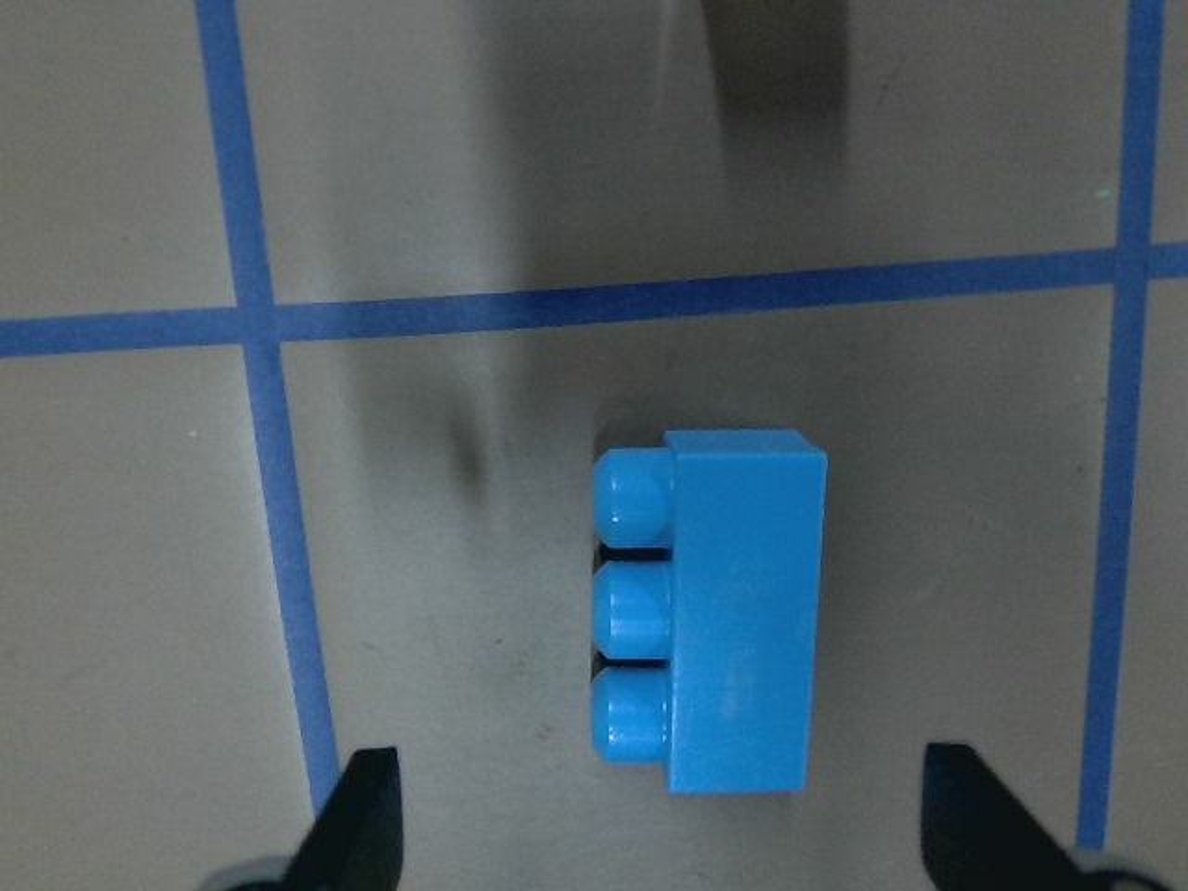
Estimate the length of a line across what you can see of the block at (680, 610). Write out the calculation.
True size ≈ 5.1 cm
Edge pixels: (594, 609), (815, 612)
Apparent size = √((815 − 594)² + (612 − 609)²) = 221 px
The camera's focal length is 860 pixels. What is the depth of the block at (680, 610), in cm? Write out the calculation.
Depth = focal length × true size / apparent size = 860 × 5.1 / 221 = 19.8 cm
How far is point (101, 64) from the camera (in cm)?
19.8
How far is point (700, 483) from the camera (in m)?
0.187
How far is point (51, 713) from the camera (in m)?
0.234
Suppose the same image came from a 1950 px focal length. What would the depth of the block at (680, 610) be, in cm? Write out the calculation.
Depth = focal length × true size / apparent size = 1950 × 5.1 / 221 = 45.0 cm
